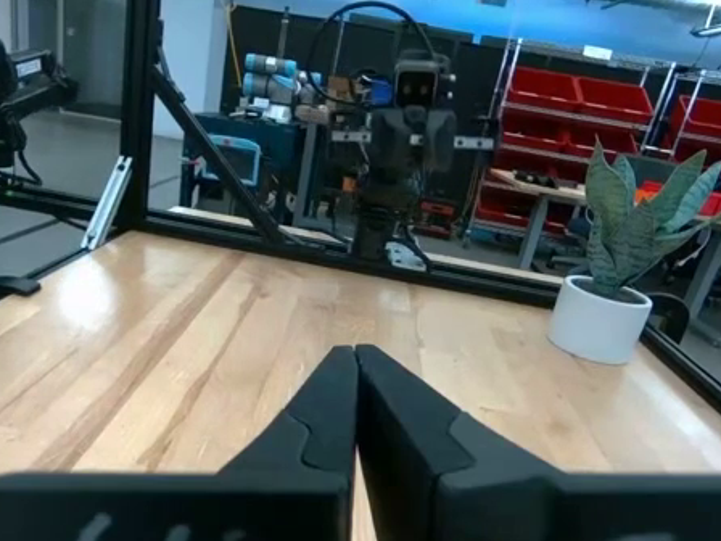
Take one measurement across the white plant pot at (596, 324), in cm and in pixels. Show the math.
Real size ≈ 7.1 cm
Opposite edges: (585, 358), (605, 299)
Apparent size = sqrt((605 - 585)^2 + (358 - 299)^2) = 62 px
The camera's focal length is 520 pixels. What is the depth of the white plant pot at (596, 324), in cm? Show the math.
Depth = focal length * real size / apparent size = 520 * 7.1 / 62 = 59.5 cm
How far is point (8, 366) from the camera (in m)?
0.401
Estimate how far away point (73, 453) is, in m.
0.326
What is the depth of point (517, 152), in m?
3.753
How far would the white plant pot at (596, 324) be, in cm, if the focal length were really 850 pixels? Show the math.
Depth = focal length * real size / apparent size = 850 * 7.1 / 62 = 97.3 cm
